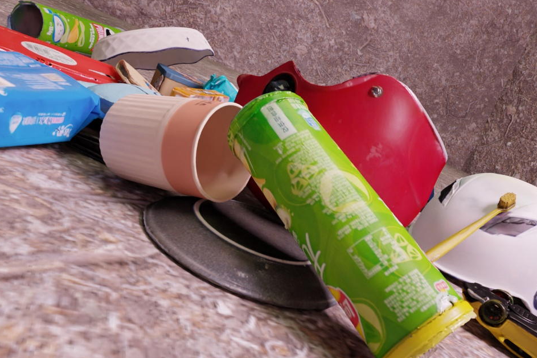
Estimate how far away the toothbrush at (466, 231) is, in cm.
60.3
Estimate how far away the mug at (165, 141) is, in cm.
45.8
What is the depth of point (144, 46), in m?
0.88
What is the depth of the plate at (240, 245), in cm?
43.6
